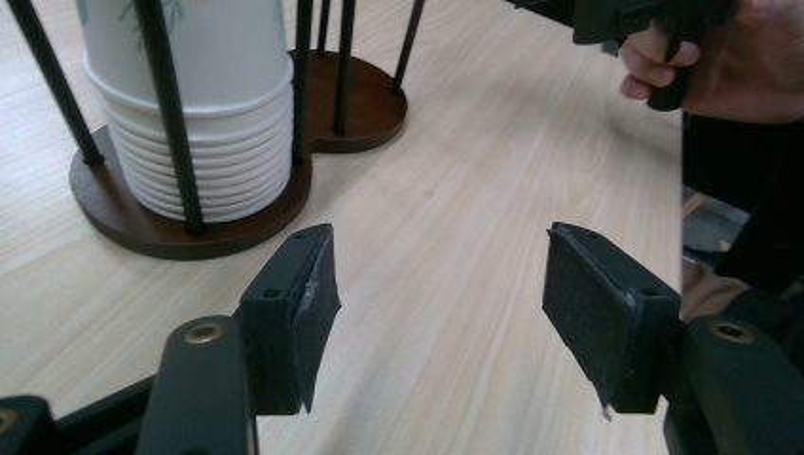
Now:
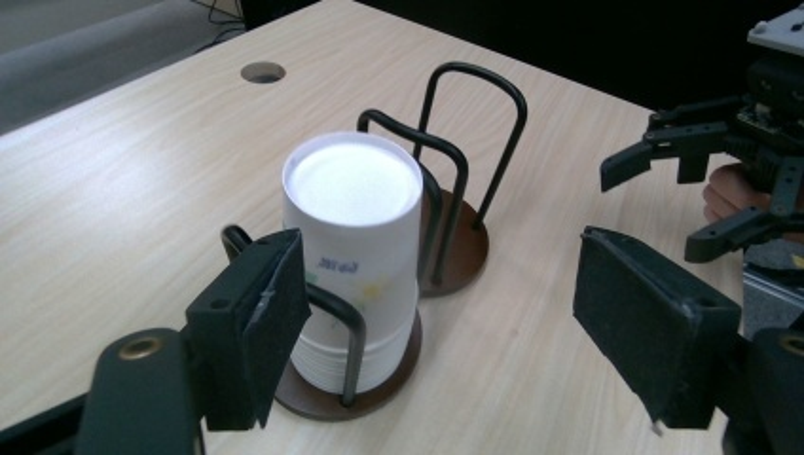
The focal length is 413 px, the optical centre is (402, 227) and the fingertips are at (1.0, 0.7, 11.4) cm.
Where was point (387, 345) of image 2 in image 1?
[249, 145]
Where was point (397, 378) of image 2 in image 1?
[271, 214]
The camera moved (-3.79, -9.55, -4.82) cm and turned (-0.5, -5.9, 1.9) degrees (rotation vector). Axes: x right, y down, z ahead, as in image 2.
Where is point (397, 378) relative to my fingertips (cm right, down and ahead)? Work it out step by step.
Same point in image 1: (271, 214)
Lens distortion: small
Corrected for the turn = (271, 214) rotated by (0.5, 5.9, -1.9) degrees = (316, 214)
Shift in y = 214 - 378 = -164 px
Pixels from centre = 214 - 227 = -13 px
Depth = (focal length * move down - pixels from centre * move ahead) / shift = (413 * (-9.55) - (-13) * (-4.82)) / (-164) = (-3944.15 - 62.66) / (-164) = -4006.81 / (-164) = 24.4 cm
Right of the camera = (x - centre x) * depth / focal length = (397 - 402) * 24.4 / 413 = -0.3 cm
Down from the camera = (y - centre y) * depth / focal length = (378 - 227) * 24.4 / 413 = 8.9 cm
From the fingertips = (right, down, depth) - fingertips = (-0.3, 8.9, 24.4) - (1.0, 0.7, 11.4) = (-1.3, 8.2, 13.0) cm
Is that point where the fingertips would close? no
